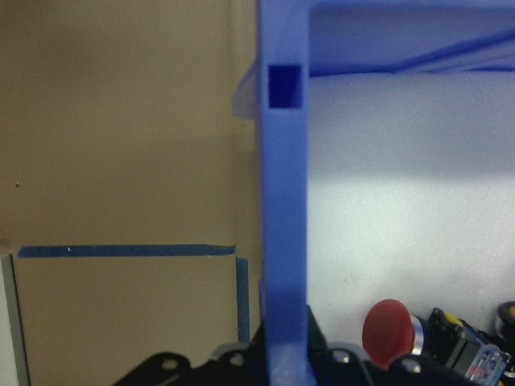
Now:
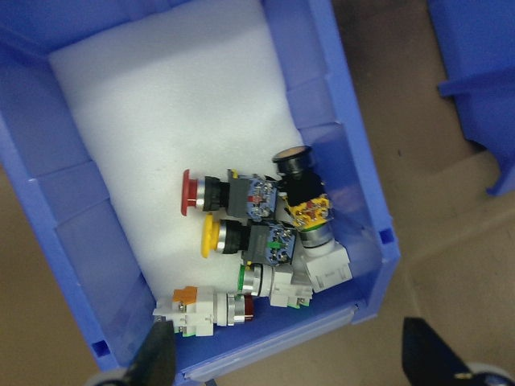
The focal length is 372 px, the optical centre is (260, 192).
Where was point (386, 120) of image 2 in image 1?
out of view
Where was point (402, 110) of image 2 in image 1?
out of view
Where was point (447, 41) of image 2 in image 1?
out of view
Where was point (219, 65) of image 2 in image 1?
out of view
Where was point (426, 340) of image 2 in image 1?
on the gripper
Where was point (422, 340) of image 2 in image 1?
on the gripper
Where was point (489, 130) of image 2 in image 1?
out of view
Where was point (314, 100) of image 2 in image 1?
out of view
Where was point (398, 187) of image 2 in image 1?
out of view
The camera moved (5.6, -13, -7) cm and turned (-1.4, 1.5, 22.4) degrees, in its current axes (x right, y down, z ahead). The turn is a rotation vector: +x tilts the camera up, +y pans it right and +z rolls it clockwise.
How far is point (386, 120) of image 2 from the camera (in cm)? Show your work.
Same point in image 1: out of view, so can't triangulate
Depth by eye ~ 36.8 cm
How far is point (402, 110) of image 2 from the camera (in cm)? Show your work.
Same point in image 1: out of view, so can't triangulate
Depth by eye ~ 36.9 cm
